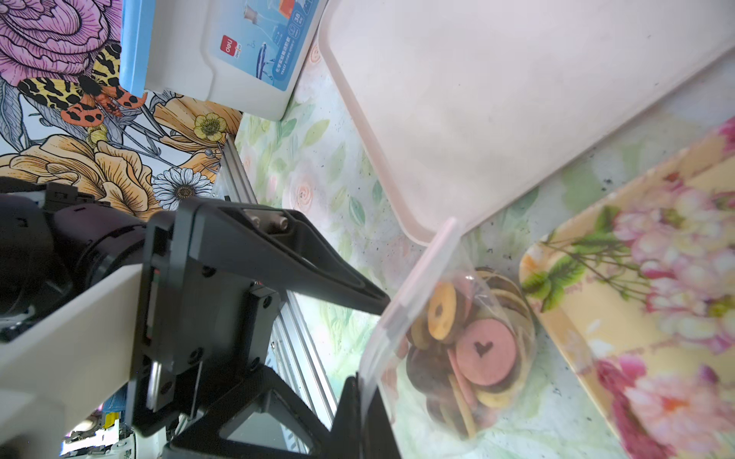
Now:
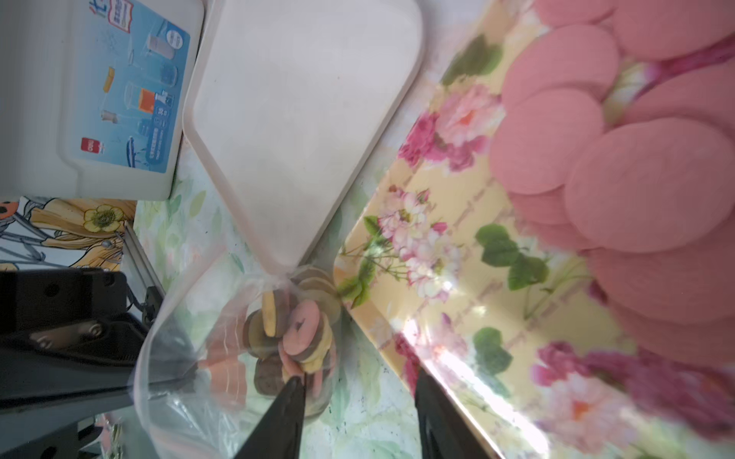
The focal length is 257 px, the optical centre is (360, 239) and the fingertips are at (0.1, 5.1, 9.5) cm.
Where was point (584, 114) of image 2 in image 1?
out of view
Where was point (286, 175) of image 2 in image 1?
[456, 123]
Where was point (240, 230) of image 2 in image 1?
[378, 175]
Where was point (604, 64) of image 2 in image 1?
out of view
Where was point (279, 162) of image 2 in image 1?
[449, 105]
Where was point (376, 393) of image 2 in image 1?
[532, 409]
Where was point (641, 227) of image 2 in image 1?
out of view
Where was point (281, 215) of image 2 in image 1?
[441, 169]
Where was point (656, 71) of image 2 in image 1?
out of view
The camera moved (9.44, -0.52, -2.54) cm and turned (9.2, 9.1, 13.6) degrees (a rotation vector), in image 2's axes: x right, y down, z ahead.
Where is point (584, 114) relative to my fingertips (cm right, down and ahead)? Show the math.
In image 1: out of view, so can't triangulate
Depth ≈ 10.8 cm
Right of the camera ≈ 9.4 cm
Down from the camera ≈ -4.9 cm
From the fingertips = (right, down, depth) - fingertips = (9.4, -4.9, 10.8) - (0.1, 5.1, 9.5) = (9.3, -10.0, 1.3) cm
Between the fingers? no
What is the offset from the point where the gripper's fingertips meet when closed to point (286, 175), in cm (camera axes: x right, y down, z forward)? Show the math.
In image 1: (456, 123)
Lens distortion: small
Without the rotation = (456, 123) rotated by (-9.2, -9.1, -13.6) degrees = (386, 160)
Shift in x = 386 - 286 = 100 px
Pixels from centre = 386 - 360 = 26 px
Depth = (focal length × move right - pixels from centre × move ahead) / shift = (257 × 9.44 - 26 × (-2.54)) / 100 = (2426.08 - (-66.04)) / 100 = 2492.12 / 100 = 24.9 cm
Right of the camera ≈ -7.3 cm
Down from the camera ≈ -5.8 cm
From the fingertips = (right, down, depth) - fingertips = (-7.3, -5.8, 24.9) - (0.1, 5.1, 9.5) = (-7.4, -10.9, 15.4) cm
Between the fingers? no
